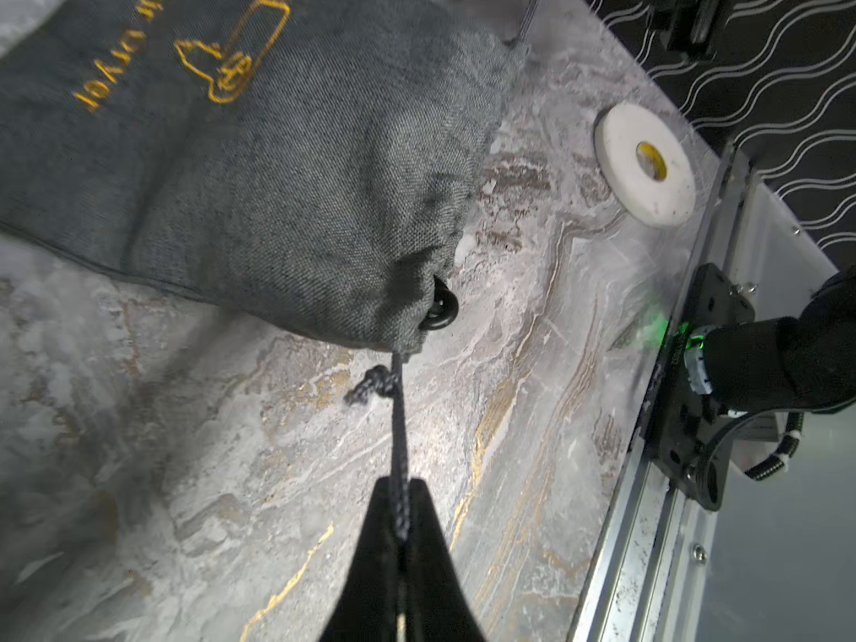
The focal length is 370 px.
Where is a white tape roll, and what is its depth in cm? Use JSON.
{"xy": [643, 158], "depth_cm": 36.6}
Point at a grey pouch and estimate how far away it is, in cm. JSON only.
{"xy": [232, 140], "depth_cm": 16.0}
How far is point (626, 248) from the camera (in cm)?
32.3
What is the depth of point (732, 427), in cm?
27.4
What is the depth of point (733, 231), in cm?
39.8
